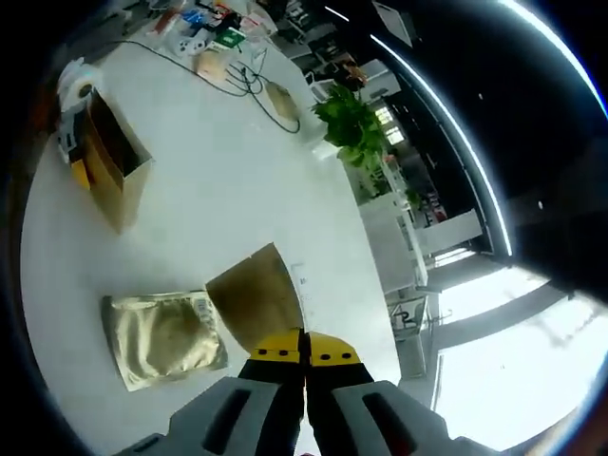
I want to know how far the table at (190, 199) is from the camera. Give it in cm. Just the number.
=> 30.7
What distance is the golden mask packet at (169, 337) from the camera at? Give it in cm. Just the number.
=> 18.4
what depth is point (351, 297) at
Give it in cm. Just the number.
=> 65.5
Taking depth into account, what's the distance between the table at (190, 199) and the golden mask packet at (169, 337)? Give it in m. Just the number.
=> 0.231
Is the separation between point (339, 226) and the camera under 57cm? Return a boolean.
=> False
